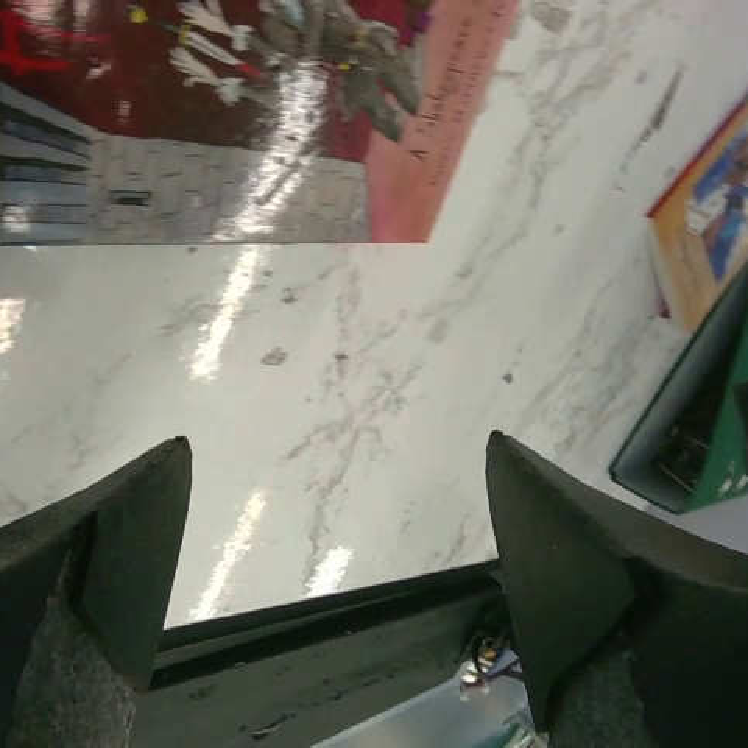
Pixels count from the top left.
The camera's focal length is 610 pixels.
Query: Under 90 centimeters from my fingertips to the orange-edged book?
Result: yes
